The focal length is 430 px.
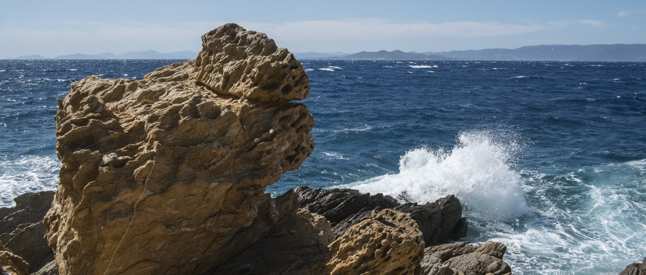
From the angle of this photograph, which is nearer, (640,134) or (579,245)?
(579,245)

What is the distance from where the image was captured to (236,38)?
291 inches

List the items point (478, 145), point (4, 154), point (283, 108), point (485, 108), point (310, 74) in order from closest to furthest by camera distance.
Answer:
point (283, 108) < point (4, 154) < point (478, 145) < point (485, 108) < point (310, 74)

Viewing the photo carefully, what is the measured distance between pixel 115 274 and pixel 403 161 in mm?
15473

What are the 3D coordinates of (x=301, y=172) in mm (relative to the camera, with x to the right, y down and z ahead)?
(-888, 1441, 17906)

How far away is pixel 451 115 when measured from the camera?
1224 inches

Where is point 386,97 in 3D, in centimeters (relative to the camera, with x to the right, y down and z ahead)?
(612, -390, 4156)

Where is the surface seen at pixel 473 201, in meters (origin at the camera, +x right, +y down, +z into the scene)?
(5.44, 2.32, 15.61)

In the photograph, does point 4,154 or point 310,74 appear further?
point 310,74

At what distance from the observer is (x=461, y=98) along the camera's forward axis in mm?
40750

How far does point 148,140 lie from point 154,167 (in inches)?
17.1

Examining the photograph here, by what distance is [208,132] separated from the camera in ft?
18.5

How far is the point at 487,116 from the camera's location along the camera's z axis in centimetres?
3092

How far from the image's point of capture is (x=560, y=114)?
31781 mm

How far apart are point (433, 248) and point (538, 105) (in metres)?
31.1

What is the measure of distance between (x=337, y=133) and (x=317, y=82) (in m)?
29.7

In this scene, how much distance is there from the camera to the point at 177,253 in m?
5.84

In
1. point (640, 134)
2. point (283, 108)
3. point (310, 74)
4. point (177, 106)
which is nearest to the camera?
point (177, 106)

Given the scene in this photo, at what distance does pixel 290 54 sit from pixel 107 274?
3843 mm

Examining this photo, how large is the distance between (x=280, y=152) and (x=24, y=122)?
23560mm

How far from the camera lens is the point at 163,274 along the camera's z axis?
5.82 metres

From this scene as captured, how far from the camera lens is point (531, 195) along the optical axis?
632 inches
